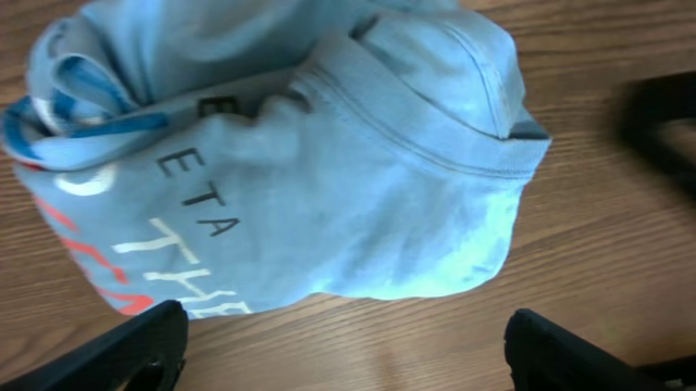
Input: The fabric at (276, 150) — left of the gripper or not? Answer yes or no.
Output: yes
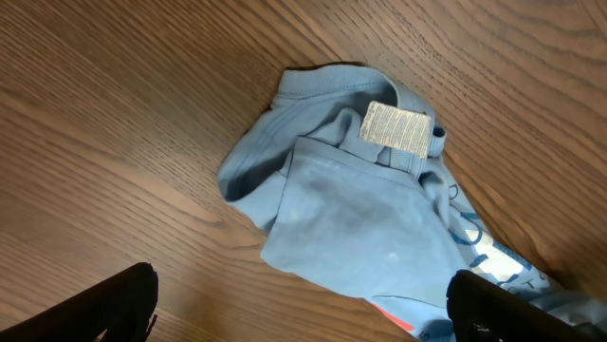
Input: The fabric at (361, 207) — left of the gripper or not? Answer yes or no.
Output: no
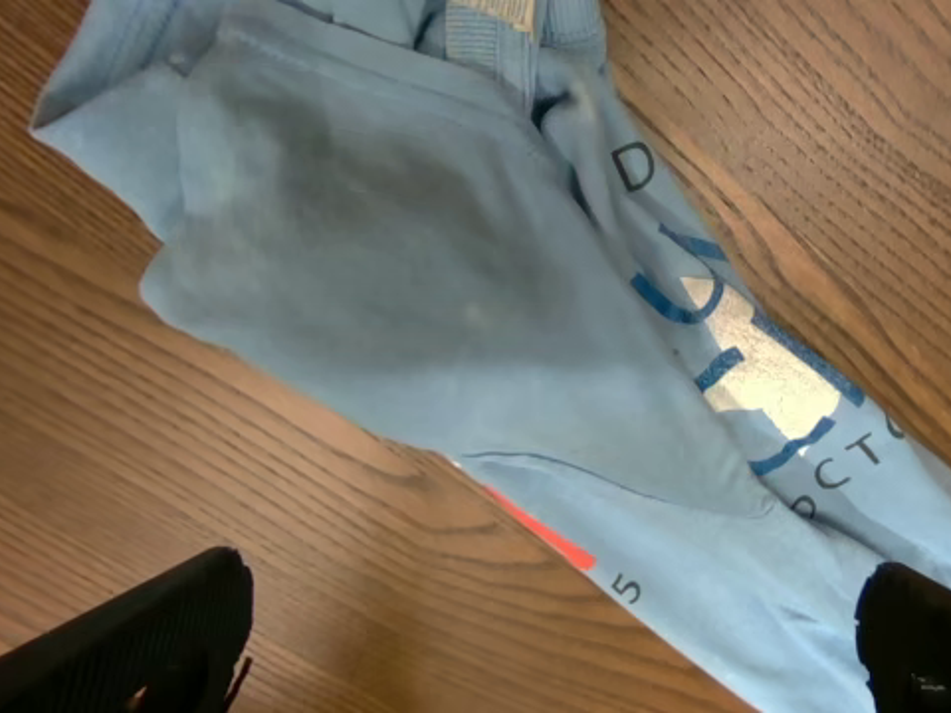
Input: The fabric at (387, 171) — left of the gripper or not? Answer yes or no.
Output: yes
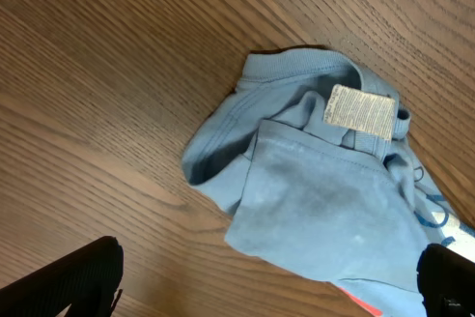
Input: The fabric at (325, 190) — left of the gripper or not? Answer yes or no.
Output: no
